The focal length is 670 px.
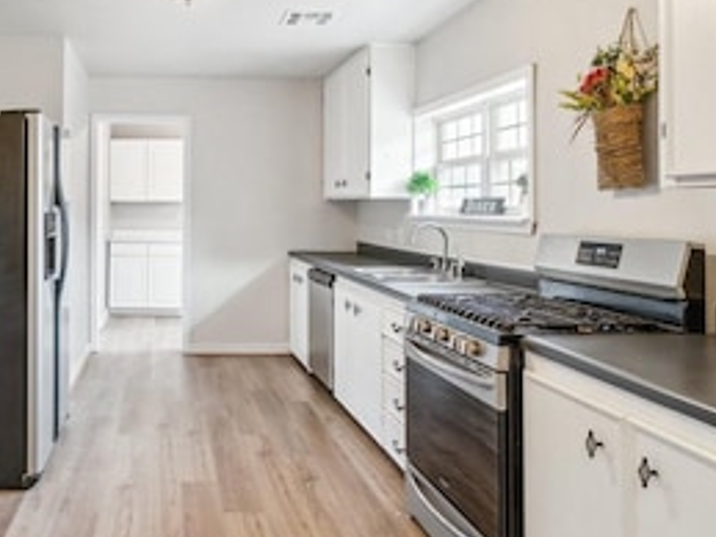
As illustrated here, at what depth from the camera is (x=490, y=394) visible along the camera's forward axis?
232 cm

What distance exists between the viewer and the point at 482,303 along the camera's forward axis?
2.85 meters

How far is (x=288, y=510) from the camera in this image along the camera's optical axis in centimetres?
303

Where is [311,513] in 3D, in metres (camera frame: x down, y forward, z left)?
(1.02, 3.03, 0.25)

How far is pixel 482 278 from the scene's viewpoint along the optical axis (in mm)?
3875

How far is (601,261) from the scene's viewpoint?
284 centimetres

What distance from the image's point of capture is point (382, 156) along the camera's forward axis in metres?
4.71

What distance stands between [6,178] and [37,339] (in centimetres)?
78

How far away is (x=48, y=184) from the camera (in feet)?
9.99

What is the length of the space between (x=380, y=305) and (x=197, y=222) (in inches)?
99.7

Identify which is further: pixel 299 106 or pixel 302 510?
pixel 299 106

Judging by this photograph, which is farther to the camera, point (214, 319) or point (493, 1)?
point (214, 319)

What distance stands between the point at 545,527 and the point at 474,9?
2725 millimetres

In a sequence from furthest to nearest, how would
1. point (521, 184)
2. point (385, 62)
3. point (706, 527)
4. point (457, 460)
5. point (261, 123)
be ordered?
point (261, 123), point (385, 62), point (521, 184), point (457, 460), point (706, 527)

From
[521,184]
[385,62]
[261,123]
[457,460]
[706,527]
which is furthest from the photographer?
[261,123]

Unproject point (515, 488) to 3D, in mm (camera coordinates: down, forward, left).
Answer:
(642, 2315, -419)

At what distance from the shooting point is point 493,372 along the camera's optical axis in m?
2.30

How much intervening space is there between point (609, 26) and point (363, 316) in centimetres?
190

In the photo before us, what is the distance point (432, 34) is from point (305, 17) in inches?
36.7

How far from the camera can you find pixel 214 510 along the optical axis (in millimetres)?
2939

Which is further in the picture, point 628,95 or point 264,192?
point 264,192

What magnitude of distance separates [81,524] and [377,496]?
131 cm

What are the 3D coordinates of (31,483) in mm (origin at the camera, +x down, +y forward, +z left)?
(1011, 2996, 1537)
